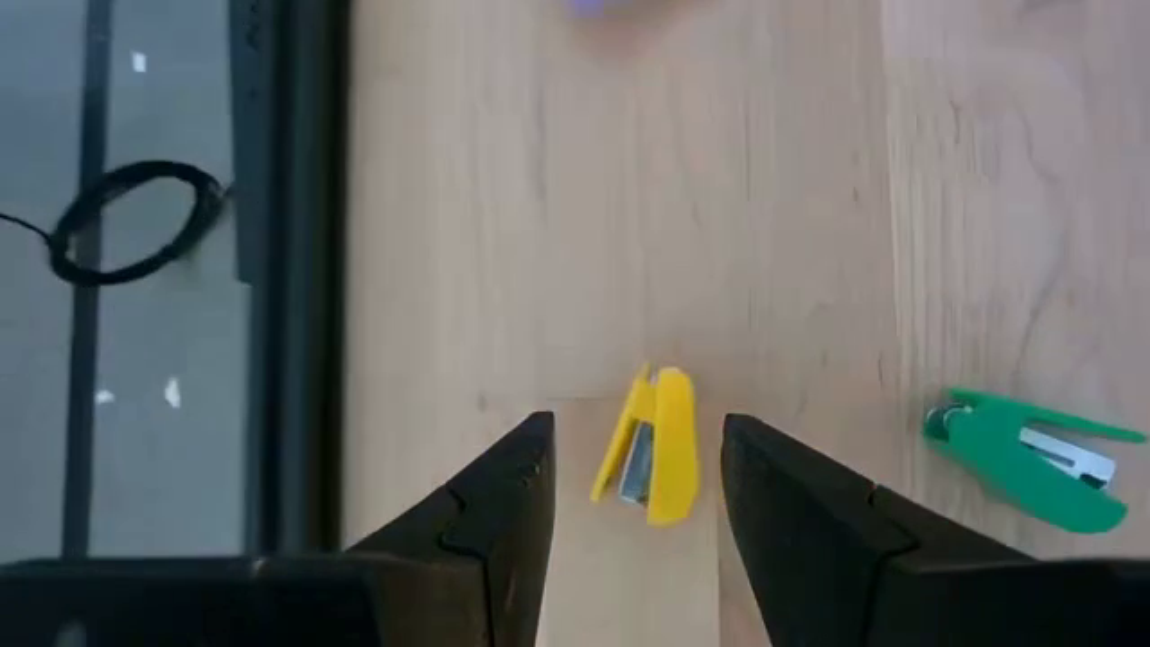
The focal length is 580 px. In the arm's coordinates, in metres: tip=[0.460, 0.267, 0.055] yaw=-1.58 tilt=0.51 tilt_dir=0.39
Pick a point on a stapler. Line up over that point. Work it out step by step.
Stapler: at (653, 437)
Going straight down, the gripper lands at: (650, 424)
Gap right in the picture ≈ 0.000 m
Gap up in the picture ≈ -0.003 m
Picture right, in the arm's axes = (cos(yaw), sin(yaw)) = (cos(-1.58), sin(-1.58)) = (-0.009, -1.000)
Picture up, in the arm's axes = (-sin(yaw), cos(yaw)) = (1.000, -0.009)
Move = gap right × picture right + gap up × picture up = 0.000 × (-0.009, -1.000) + (-0.003) × (1.000, -0.009) = (-0.003, 0.000) m
New position = tip + move = (0.460, 0.267) + (-0.003, 0.000) = (0.457, 0.267) m
Distance to move = √((-0.003)² + 0.000²) = 0.003 m
Lined up to begin with (within 0.02 m)? 0.003 < 0.02, so yes
